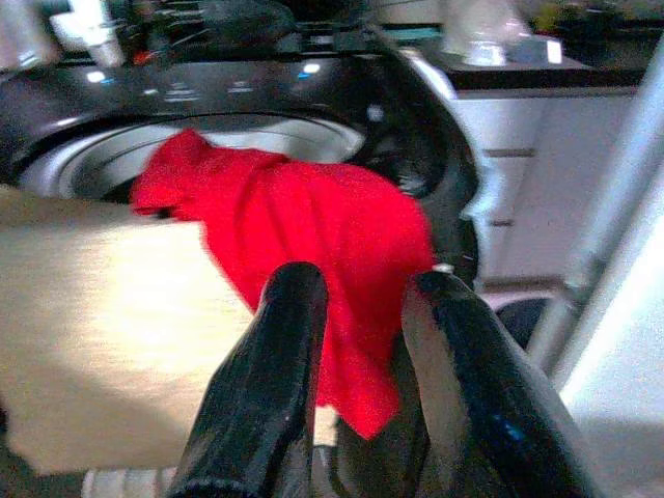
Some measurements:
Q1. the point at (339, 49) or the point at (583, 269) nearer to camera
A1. point at (583, 269)

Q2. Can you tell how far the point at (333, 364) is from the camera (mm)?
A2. 306

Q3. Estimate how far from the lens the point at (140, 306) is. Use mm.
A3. 329

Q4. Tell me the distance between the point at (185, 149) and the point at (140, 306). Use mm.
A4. 129

